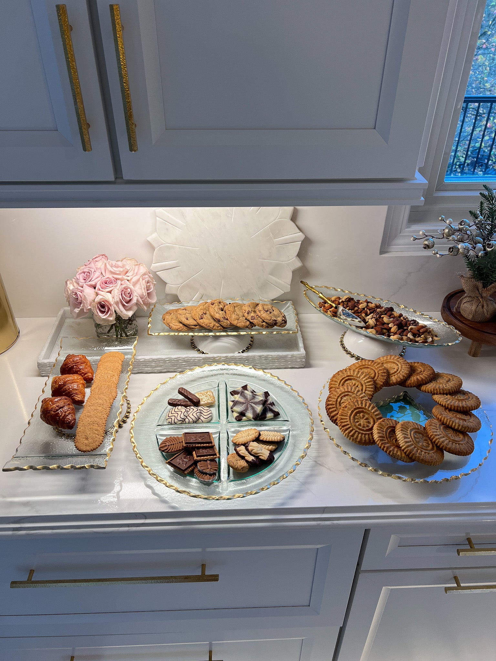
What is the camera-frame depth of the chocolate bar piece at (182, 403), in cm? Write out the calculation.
Edge pixels: (167, 402), (193, 403)
Real size across the view ~ 5.9 cm
Apparent size = sqrt((193 - 167)**2 + (403 - 402)**2) = 26 px
Focal length ~ 480 px
Distance = focal length * real size / apparent size = 480 * 5.9 / 26 = 108.9 cm
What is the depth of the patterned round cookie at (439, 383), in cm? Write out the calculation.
Edge pixels: (418, 385), (457, 391)
Real size across the view ~ 8.8 cm
Apparent size = sqrt((457 - 418)**2 + (391 - 385)**2) = 39 px
Distance = focal length * real size / apparent size = 480 * 8.8 / 39 = 108.3 cm
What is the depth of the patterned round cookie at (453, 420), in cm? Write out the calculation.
Edge pixels: (432, 413), (481, 425)
Real size across the view ~ 10.3 cm
Apparent size = sqrt((481 - 432)**2 + (425 - 413)**2) = 50 px
Distance = focal length * real size / apparent size = 480 * 10.3 / 50 = 98.9 cm
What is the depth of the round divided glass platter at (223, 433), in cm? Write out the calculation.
Edge pixels: (129, 429), (314, 429)
Real size across the view ~ 40.2 cm
Apparent size = 314 - 129 = 185 px
Distance = focal length * real size / apparent size = 480 * 40.2 / 185 = 104.3 cm
